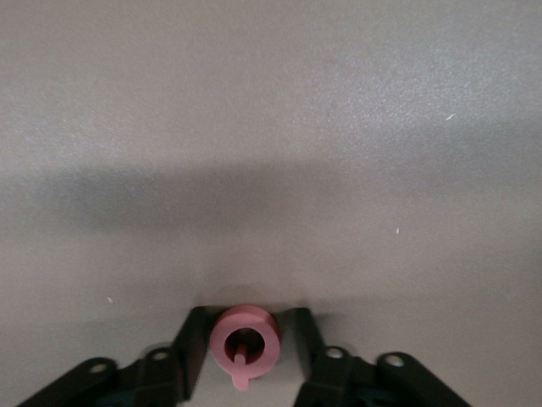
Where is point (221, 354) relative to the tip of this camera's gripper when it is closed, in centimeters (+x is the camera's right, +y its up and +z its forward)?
(-1.3, -0.9, -1.3)

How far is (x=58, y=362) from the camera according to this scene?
0.163m

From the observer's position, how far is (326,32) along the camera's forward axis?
0.135 metres

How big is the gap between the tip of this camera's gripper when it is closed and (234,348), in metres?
0.014

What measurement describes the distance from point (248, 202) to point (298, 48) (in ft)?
0.224

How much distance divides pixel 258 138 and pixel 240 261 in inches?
2.21

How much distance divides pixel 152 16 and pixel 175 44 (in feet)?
0.048

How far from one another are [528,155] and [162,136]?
15.8 centimetres

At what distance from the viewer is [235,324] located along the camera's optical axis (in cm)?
14.8

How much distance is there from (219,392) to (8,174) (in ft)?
0.473

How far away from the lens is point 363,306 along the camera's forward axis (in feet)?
0.498

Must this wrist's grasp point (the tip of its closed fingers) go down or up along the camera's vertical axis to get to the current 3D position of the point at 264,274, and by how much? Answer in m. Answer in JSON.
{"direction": "up", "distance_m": 0.028}

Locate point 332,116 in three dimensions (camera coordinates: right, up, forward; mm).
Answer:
(25, 38, 140)

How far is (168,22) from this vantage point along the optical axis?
137 mm

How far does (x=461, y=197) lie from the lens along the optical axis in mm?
143

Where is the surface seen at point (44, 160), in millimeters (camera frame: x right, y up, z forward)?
(-104, 20, 148)

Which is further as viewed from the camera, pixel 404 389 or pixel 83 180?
pixel 83 180

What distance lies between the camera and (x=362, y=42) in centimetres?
13.5

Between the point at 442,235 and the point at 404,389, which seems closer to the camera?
the point at 404,389

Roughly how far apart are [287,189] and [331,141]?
0.028 meters

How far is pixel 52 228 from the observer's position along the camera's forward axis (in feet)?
0.501

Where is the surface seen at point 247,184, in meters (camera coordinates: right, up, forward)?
(-0.011, 0.009, 0.146)

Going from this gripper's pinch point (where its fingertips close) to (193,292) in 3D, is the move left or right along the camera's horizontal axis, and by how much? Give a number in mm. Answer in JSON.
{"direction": "left", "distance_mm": 27}

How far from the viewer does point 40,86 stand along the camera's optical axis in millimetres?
143
